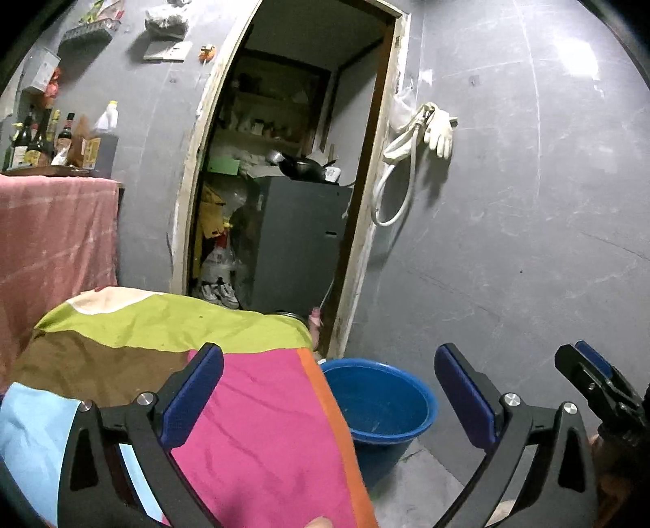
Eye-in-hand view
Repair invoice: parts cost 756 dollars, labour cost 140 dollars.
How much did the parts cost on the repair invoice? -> The parts cost 756 dollars.
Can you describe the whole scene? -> A brightly coloured patchwork cloth covers something in the foreground, with a blue plastic tub beside it and dark gripper parts along the lower edge. Bottles stand on the left above a pink cloth, and white gloves and a looped hose hang on the grey wall to the right of the doorway. Through the doorway there is a dark grey cabinet with a pan on top and a pair of shoes on the floor.
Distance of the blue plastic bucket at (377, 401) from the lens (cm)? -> ~55.9 cm
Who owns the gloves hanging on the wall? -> The photo can't show who owns the gloves.
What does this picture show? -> It shows a room with grey walls and an open doorway, with a multicoloured cloth, a blue tub and some bottles, seen past dark gripper parts.
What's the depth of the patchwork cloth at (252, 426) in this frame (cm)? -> ~22.2 cm
